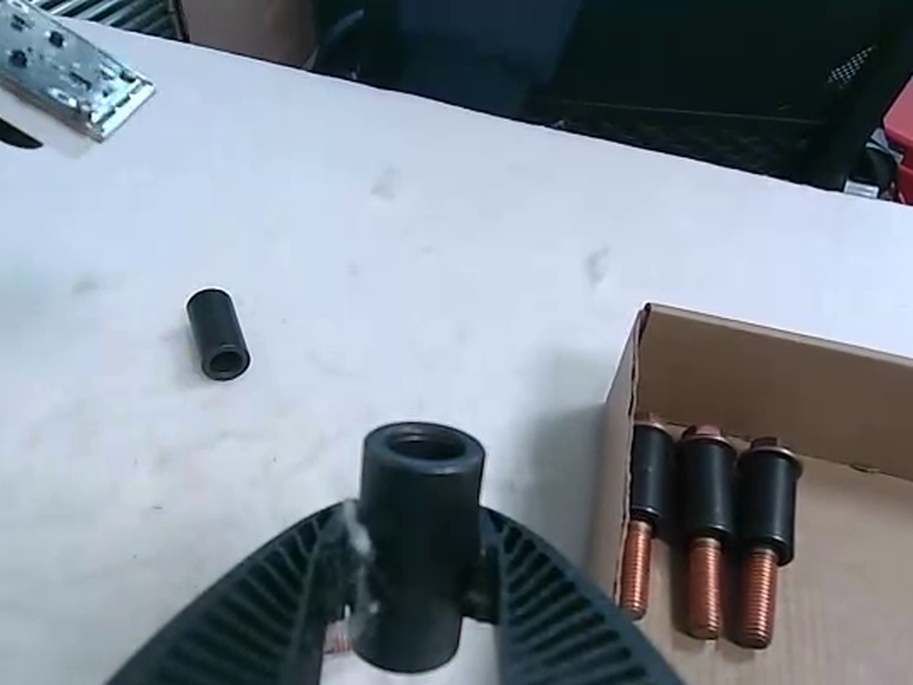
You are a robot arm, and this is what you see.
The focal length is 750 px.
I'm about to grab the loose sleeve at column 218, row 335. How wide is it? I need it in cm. Just about 1.7 cm.
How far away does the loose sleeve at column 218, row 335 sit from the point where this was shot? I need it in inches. Roughly 10.7 in from the viewpoint.
